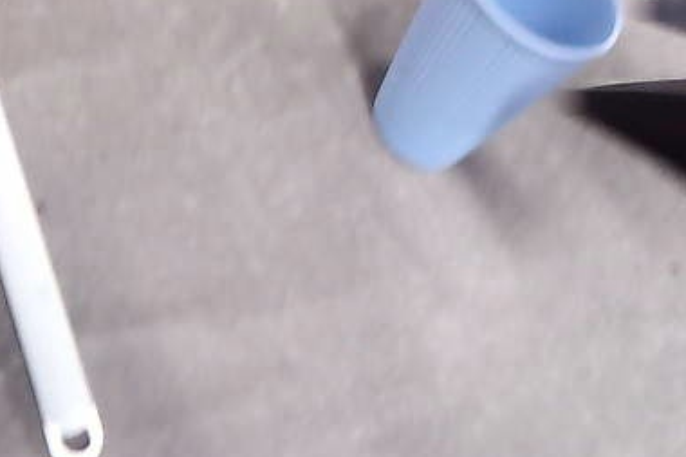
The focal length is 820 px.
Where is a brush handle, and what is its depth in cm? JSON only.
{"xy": [73, 429], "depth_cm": 30.5}
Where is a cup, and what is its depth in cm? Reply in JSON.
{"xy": [482, 40], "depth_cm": 32.8}
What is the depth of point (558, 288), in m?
0.427
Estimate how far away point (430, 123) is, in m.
0.386
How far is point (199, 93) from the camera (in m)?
0.392
